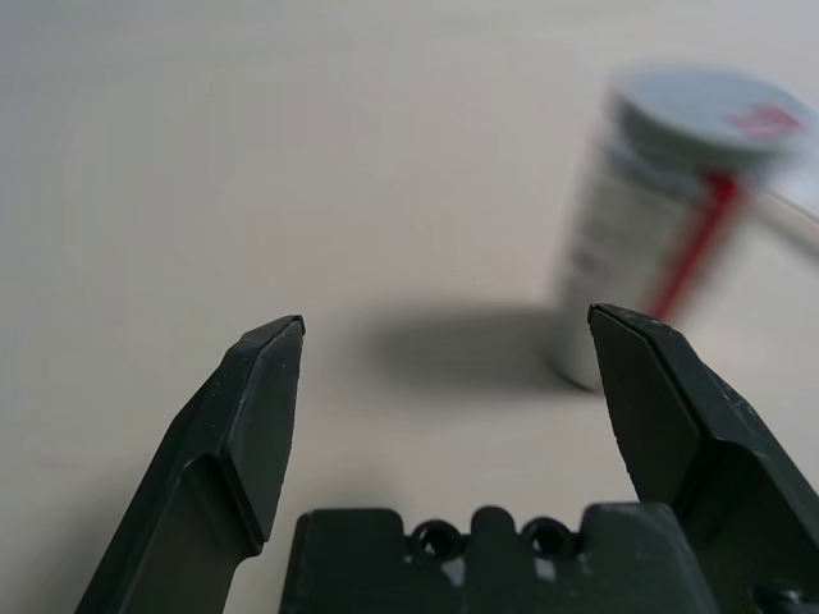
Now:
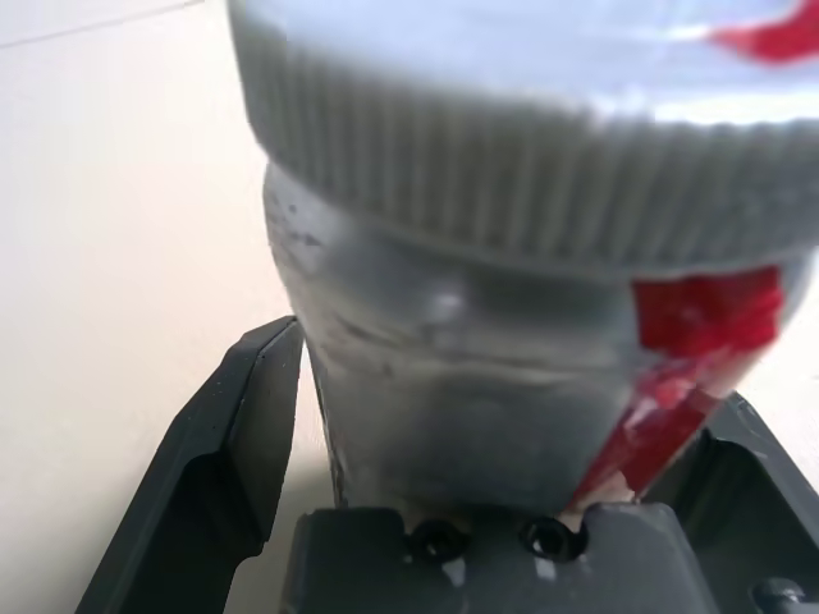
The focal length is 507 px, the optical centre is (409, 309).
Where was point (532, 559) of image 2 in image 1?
on the gripper
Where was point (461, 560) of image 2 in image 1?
on the gripper
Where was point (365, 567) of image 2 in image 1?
on the gripper
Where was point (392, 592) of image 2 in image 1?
on the gripper
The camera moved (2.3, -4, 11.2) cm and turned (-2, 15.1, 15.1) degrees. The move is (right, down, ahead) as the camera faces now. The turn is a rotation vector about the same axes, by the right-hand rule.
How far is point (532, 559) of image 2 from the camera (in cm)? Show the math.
In image 1: it moves with the camera, so can't triangulate
Depth ≈ 5.7 cm
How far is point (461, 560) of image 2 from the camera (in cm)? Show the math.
In image 1: it moves with the camera, so can't triangulate
Depth ≈ 5.8 cm
